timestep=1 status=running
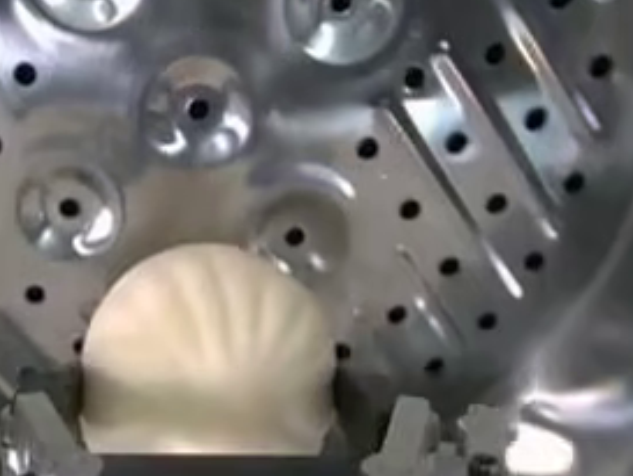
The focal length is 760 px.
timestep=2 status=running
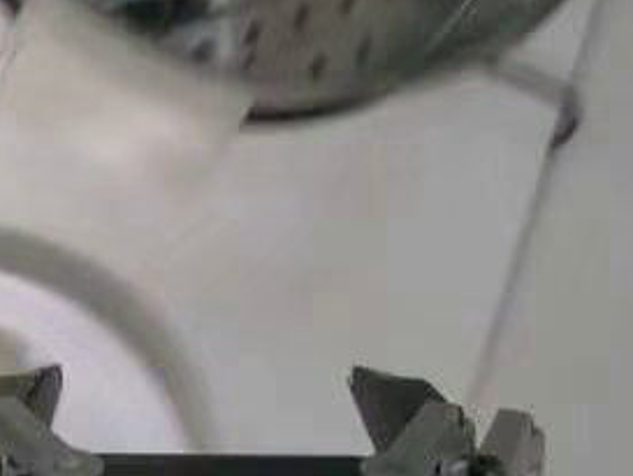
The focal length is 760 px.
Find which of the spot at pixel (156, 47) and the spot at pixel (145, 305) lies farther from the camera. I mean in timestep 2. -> spot at pixel (145, 305)
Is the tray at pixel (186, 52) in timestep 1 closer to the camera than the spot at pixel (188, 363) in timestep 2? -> yes
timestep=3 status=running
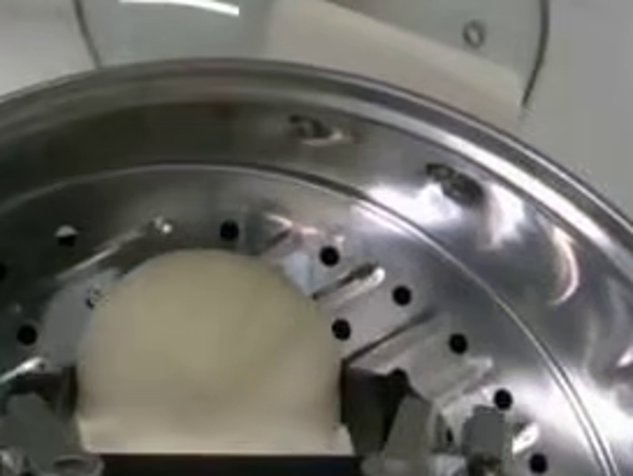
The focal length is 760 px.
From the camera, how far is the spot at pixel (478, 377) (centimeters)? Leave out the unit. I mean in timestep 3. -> 27.1
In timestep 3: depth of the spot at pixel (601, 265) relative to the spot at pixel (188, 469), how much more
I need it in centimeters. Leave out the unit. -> 6.3
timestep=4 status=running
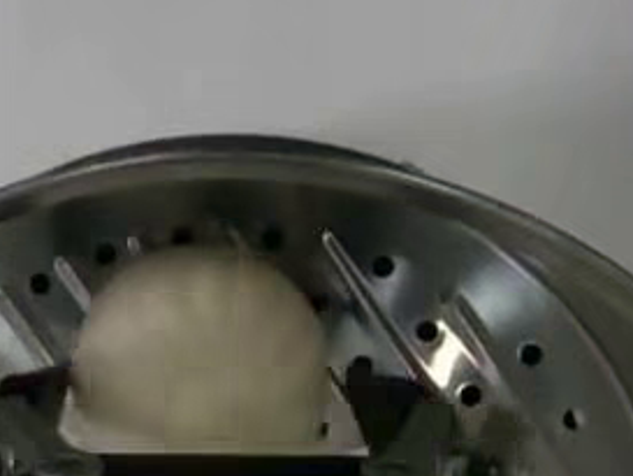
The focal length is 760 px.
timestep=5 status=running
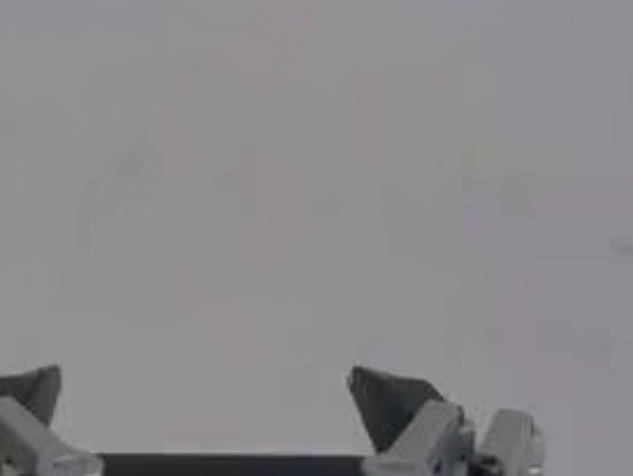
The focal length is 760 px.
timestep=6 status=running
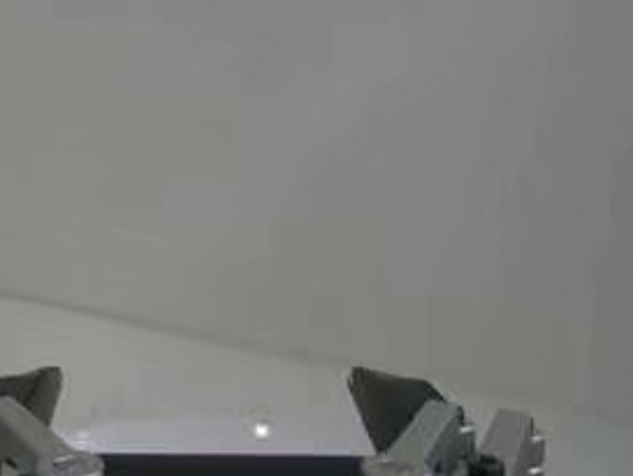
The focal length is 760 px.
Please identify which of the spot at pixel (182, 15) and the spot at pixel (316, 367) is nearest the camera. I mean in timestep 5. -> spot at pixel (316, 367)
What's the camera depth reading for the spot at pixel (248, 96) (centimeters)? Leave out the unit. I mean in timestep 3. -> 24.1
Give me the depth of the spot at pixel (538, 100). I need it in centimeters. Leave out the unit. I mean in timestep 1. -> 24.0
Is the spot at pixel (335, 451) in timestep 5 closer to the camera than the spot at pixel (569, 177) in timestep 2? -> yes
